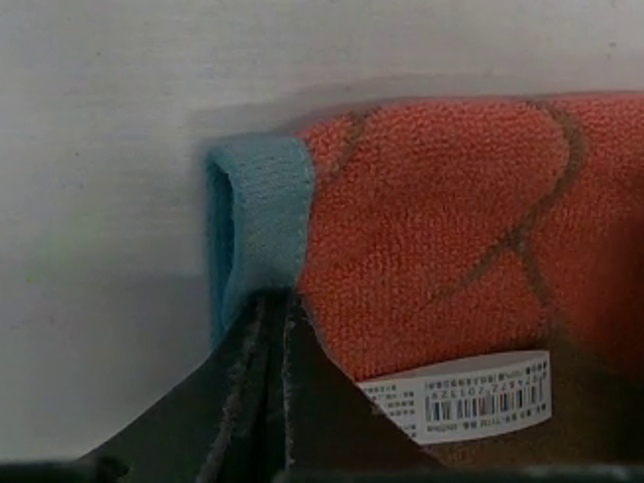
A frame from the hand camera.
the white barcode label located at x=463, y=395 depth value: 16.1 centimetres
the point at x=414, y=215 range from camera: 14.7 centimetres
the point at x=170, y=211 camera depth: 14.0 centimetres
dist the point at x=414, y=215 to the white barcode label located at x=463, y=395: 4.1 centimetres
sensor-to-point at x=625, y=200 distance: 15.9 centimetres
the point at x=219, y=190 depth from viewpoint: 13.8 centimetres
